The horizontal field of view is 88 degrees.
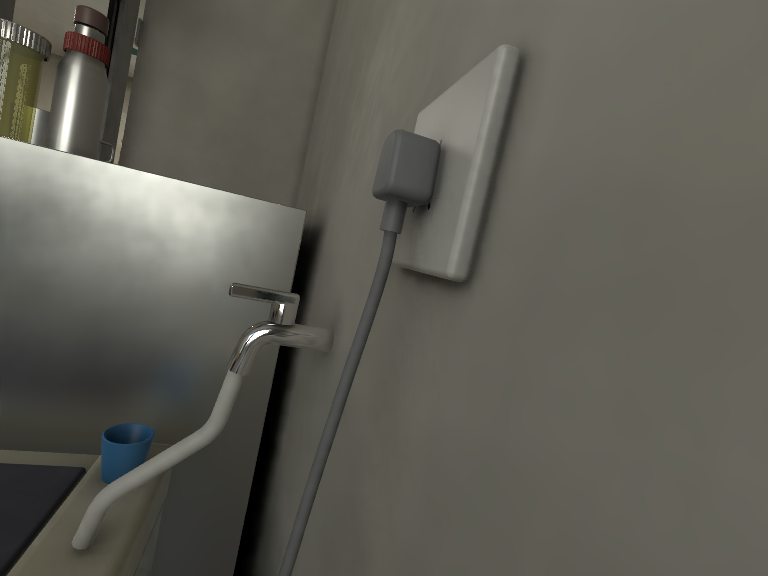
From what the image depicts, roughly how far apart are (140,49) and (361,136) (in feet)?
5.32

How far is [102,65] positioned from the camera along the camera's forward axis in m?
0.56

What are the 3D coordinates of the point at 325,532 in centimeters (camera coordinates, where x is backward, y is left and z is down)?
(-27.4, 4.1, 16.9)

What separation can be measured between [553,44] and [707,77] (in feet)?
0.21

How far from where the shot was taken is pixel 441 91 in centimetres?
21.8

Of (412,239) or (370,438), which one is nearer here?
(412,239)

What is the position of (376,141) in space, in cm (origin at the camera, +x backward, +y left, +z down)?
(-36.0, 0.7, -13.3)

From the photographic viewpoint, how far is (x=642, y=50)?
0.09m

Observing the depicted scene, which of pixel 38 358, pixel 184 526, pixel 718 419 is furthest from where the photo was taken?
pixel 184 526

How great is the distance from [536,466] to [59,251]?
0.64 m

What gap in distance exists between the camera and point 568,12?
12.2 cm

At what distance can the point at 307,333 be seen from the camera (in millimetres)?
369

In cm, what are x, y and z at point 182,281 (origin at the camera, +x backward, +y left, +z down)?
(-57.2, 29.1, -0.9)

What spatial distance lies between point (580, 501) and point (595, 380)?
0.085 ft

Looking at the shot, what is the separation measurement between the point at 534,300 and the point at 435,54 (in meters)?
0.20

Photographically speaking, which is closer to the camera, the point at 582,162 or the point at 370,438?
the point at 582,162

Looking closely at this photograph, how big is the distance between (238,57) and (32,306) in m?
1.48

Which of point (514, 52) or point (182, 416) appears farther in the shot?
point (182, 416)

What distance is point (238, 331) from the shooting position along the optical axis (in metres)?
0.60

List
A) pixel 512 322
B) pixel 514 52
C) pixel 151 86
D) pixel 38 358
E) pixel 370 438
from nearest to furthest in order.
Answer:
pixel 512 322 → pixel 514 52 → pixel 370 438 → pixel 38 358 → pixel 151 86

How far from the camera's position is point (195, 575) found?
0.63 meters

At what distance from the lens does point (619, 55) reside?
3.87 inches

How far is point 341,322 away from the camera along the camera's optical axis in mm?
356
